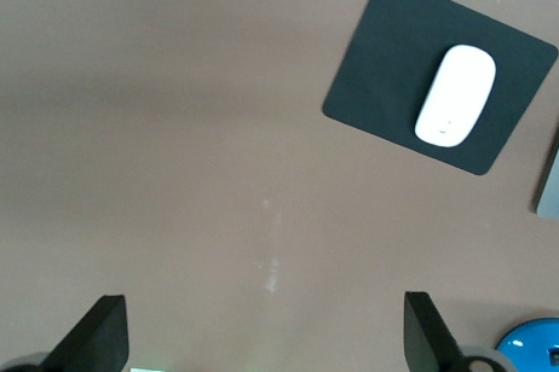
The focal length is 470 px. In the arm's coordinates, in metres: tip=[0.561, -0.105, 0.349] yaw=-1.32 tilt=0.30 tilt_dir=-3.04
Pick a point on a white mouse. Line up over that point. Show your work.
White mouse: pixel (461, 86)
Spot straight below the gripper: (301, 56)
Gap right in the image ≈ 0.164 m
Gap up in the image ≈ -0.028 m
Image right, in the arm's axes = (cos(yaw), sin(yaw)) = (cos(-1.32), sin(-1.32)) = (0.248, -0.969)
Image up, in the arm's axes = (-sin(yaw), cos(yaw)) = (0.969, 0.248)
Move = gap right · image right + gap up · image up = 0.164 · (0.248, -0.969) + (-0.028) · (0.969, 0.248) = (0.014, -0.166) m
New position = tip + move = (0.561, -0.105) + (0.014, -0.166) = (0.575, -0.271) m
Distance to move = √(0.014² + (-0.166)²) = 0.167 m
Lined up to begin with (within 0.02 m)? 0.167 ≥ 0.02, so no
